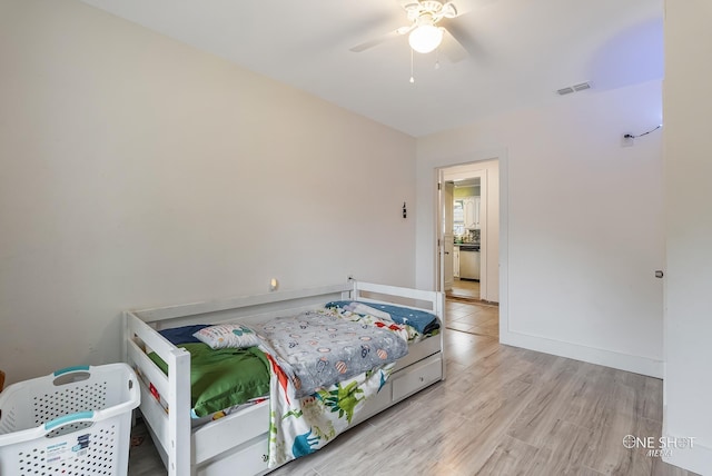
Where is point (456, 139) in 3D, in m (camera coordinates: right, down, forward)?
(1.20, -1.18, 3.88)

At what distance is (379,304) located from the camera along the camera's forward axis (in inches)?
113

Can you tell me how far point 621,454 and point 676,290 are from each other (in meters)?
0.91

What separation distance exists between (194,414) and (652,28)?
3.26 m

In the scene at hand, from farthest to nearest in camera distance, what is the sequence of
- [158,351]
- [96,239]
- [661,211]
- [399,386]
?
[661,211]
[399,386]
[96,239]
[158,351]

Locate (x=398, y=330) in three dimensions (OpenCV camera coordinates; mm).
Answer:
(300, 651, 2273)

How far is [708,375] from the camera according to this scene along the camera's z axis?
159 centimetres

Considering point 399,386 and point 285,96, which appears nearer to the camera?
point 399,386

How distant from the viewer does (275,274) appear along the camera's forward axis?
107 inches

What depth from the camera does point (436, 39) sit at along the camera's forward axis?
1.63 metres

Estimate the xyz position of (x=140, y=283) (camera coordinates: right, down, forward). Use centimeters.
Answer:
(-134, 28, 203)

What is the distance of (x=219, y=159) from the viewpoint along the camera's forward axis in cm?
237

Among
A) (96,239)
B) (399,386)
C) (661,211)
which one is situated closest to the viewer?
(96,239)

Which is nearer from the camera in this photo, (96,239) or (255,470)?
(255,470)

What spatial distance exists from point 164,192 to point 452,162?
121 inches

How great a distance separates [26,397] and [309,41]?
7.98ft

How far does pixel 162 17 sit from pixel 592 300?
3980mm

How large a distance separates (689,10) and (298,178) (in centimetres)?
259

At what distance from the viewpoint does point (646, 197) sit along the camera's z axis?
8.93 ft

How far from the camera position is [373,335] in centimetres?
216

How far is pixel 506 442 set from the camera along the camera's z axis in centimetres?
183

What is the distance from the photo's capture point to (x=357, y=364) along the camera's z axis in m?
1.89

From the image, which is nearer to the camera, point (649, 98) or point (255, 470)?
point (255, 470)
